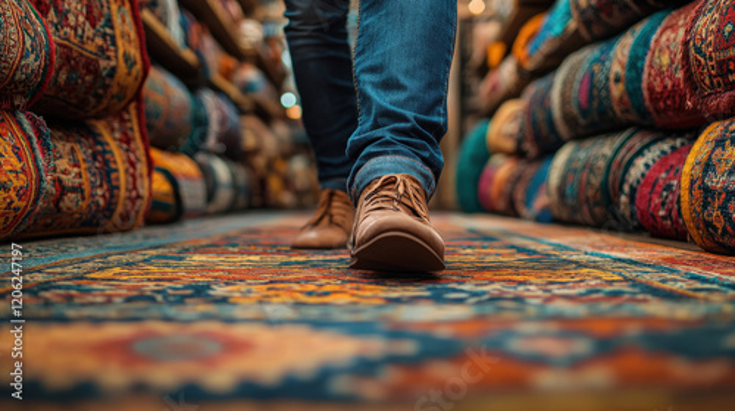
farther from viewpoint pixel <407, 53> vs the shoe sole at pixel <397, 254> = Pixel <407, 53>.
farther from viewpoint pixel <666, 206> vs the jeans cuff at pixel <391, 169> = Pixel <666, 206>.
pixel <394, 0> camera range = 0.863 metres.
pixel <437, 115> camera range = 0.886 metres.
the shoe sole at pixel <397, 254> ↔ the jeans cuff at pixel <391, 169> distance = 0.135 metres.
